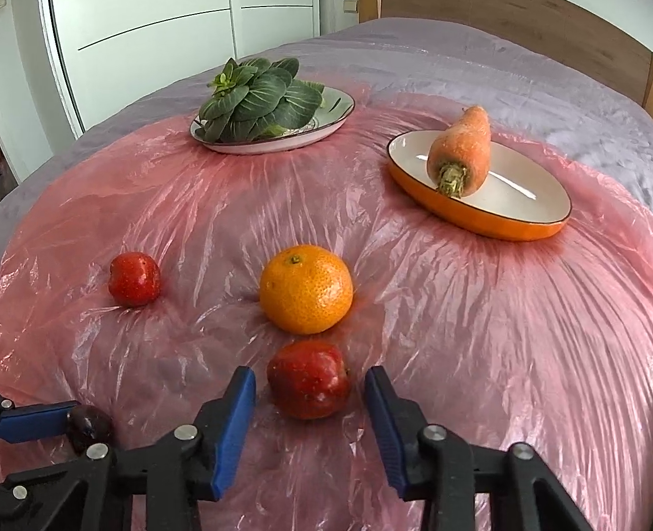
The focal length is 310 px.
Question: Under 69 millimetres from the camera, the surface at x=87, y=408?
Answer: No.

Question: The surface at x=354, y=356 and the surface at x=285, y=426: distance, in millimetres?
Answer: About 42 millimetres.

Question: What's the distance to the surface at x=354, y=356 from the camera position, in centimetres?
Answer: About 13.0 centimetres.

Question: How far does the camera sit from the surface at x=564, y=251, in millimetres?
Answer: About 183 millimetres.

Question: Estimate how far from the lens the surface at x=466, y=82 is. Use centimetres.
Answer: About 49.3 centimetres.

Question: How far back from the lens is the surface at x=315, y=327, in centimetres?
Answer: About 13.6 centimetres.

